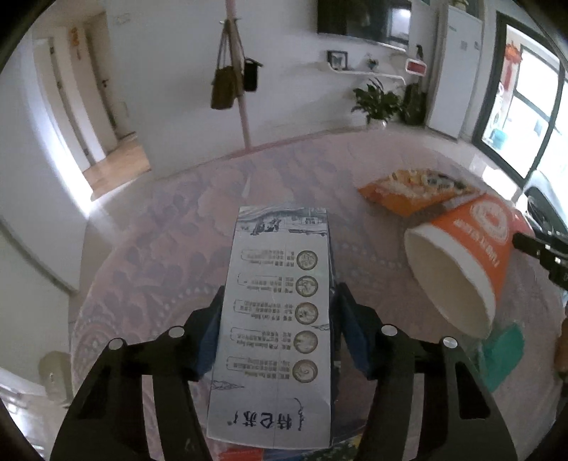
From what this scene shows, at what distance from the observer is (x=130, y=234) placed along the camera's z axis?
18.7 cm

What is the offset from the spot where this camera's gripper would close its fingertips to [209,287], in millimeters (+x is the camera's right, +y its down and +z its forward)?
(-55, 4, 22)

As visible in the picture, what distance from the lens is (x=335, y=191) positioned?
0.21 m

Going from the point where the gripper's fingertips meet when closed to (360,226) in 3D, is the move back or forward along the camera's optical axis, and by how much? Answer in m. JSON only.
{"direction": "forward", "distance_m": 0.051}

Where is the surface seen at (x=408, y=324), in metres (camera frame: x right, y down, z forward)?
(0.088, 0.064, 0.128)

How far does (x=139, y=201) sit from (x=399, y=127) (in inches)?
99.56

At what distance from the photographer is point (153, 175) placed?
4.566ft

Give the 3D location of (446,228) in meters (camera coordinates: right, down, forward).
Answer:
(0.113, -0.005, 0.122)

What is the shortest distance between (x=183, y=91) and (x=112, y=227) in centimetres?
105.6

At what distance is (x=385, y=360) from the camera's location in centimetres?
6.3

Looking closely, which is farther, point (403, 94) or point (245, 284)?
point (403, 94)

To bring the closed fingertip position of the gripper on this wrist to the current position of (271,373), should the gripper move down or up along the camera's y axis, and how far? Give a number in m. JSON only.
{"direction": "down", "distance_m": 0.025}

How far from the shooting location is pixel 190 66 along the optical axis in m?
0.95

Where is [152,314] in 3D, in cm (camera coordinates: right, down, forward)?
(-10.2, 6.1, 13.9)

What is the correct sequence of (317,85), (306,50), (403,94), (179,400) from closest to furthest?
(179,400) → (306,50) → (317,85) → (403,94)

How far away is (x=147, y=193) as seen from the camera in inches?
54.62

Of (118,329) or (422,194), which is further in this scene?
(422,194)

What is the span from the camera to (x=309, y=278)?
109 millimetres

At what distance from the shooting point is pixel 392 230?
6.97 inches

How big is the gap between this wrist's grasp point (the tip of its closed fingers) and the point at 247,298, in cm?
3.3

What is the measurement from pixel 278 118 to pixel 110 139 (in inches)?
90.24

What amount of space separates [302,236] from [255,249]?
0.03 metres

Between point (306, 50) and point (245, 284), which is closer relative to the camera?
point (245, 284)

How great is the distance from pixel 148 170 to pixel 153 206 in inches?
71.04

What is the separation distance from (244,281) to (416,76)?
9.077ft

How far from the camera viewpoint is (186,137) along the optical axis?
1304 mm

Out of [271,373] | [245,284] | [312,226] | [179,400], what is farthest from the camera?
[312,226]
